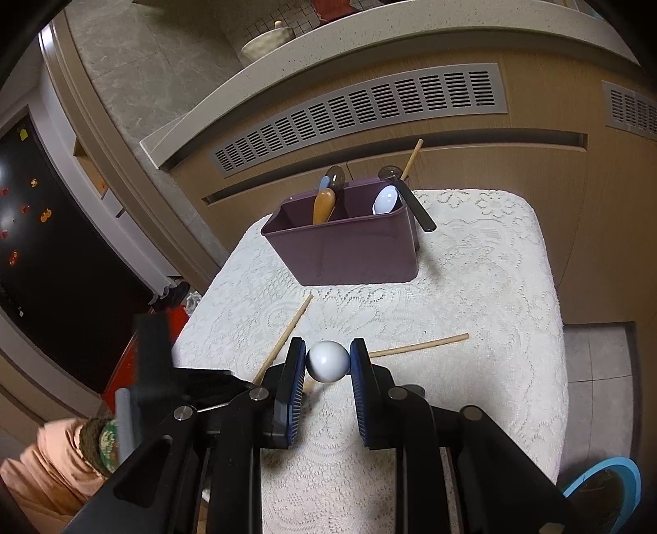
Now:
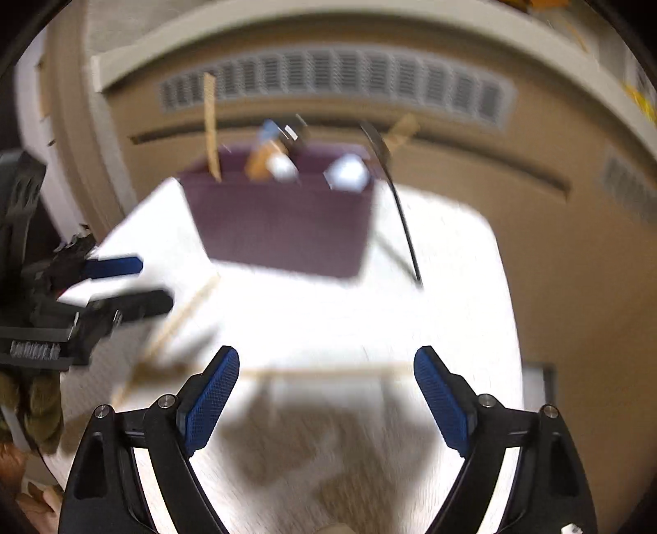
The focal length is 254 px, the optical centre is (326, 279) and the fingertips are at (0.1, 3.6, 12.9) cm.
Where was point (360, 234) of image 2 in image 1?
[407, 243]
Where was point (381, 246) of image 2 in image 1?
[432, 245]
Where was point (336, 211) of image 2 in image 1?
[383, 230]
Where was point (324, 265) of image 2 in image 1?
[387, 273]
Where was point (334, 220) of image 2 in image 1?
[382, 238]
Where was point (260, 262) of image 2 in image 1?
[340, 280]
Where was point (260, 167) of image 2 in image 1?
[320, 209]
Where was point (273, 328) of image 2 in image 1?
[357, 326]
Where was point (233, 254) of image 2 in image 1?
[318, 279]
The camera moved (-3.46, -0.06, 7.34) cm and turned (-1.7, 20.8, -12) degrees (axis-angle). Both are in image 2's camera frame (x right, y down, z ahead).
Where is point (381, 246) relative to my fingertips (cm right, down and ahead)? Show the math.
Same point in image 1: (432, 245)
Lens distortion: too large to triangulate
Depth ≈ 28.1 cm
Right of the camera = (x − centre x) × depth ÷ focal length = (381 − 326) × 28.1 ÷ 254 = 6.1 cm
Down from the camera = (y − centre y) × depth ÷ focal length = (246 − 279) × 28.1 ÷ 254 = -3.7 cm
Offset = (right, down, depth) − fingertips = (6.1, -3.7, 28.1) − (0.1, 3.6, 12.9) = (6.0, -7.3, 15.2) cm
Between the fingers? no
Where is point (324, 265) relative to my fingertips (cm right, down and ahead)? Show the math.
Same point in image 1: (387, 273)
Lens distortion: small
Without the rotation = (387, 273) rotated by (1.7, -20.8, 12) degrees = (295, 269)
Parallax in x = 295 − 324 = -29 px
Pixels from centre = 295 − 326 = -31 px
Depth = (focal length × move right − pixels from centre × move ahead) ÷ parallax = (254 × (-3.46) − (-31) × 7.34) ÷ (-29) = (-878.84 − (-227.54)) ÷ (-29) = -651.3 ÷ (-29) = 22.5 cm
Right of the camera = (x − centre x) × depth ÷ focal length = (324 − 326) × 22.5 ÷ 254 = -0.2 cm
Down from the camera = (y − centre y) × depth ÷ focal length = (265 − 279) × 22.5 ÷ 254 = -1.2 cm
Offset = (right, down, depth) − fingertips = (-0.2, -1.2, 22.5) − (0.1, 3.6, 12.9) = (-0.3, -4.8, 9.6) cm
Between the fingers? no
